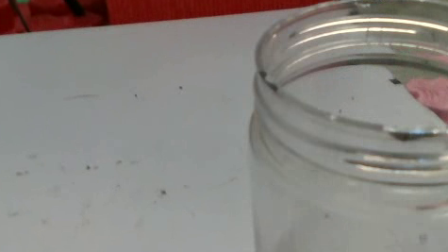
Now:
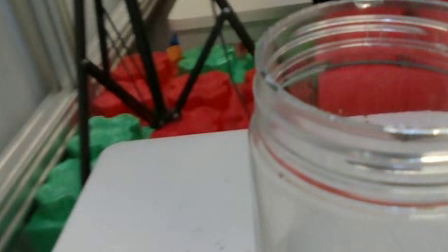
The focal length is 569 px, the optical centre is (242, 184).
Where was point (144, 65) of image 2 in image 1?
out of view
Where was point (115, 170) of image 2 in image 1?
out of view
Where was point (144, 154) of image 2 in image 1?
out of view
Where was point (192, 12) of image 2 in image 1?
out of view
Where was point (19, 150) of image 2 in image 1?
out of view
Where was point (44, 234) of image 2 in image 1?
out of view
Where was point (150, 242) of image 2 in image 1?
out of view
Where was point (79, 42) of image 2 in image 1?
out of view
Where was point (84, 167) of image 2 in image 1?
out of view
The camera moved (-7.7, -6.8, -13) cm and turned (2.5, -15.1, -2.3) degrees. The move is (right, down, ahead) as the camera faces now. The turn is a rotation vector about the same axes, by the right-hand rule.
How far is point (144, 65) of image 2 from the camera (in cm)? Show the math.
In image 1: out of view, so can't triangulate
Depth ≈ 95.1 cm
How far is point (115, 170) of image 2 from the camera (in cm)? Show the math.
In image 1: out of view, so can't triangulate
Depth ≈ 80.4 cm
